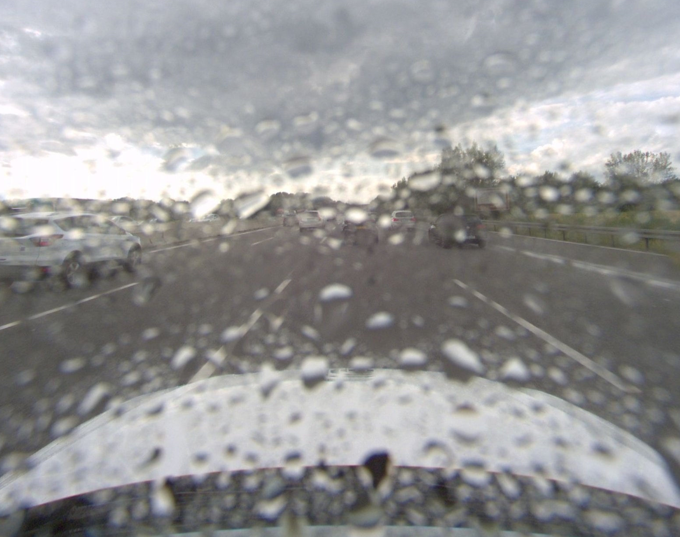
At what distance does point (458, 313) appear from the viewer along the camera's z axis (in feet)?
21.0

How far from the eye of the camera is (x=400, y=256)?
553 inches

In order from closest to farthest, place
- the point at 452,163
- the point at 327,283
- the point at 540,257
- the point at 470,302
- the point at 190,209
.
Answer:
the point at 470,302 → the point at 327,283 → the point at 540,257 → the point at 452,163 → the point at 190,209

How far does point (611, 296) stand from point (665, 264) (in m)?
5.44

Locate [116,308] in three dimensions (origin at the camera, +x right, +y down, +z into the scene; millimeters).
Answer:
(-3670, 629, 7046)

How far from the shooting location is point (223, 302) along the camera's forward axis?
287 inches

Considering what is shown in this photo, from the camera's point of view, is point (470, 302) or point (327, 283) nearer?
point (470, 302)

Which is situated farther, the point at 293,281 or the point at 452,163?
the point at 452,163

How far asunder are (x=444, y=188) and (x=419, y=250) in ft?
125

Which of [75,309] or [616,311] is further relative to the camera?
[75,309]

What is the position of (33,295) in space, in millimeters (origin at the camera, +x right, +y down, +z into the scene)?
(-6132, 499, 8537)

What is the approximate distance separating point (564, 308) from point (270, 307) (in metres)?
4.52

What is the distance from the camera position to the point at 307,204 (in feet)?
107

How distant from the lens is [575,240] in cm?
1942

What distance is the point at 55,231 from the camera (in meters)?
8.51

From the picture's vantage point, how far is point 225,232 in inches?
1292

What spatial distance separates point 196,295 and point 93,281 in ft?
11.8

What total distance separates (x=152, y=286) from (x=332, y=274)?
13.2 ft

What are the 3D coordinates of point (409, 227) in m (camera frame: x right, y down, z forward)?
(5.16, -3.06, 31.57)

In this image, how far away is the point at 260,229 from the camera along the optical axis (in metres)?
40.8

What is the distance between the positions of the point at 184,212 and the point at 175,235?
185ft

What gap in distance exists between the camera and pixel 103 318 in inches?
251

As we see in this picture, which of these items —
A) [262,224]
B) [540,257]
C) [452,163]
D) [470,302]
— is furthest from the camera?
[452,163]
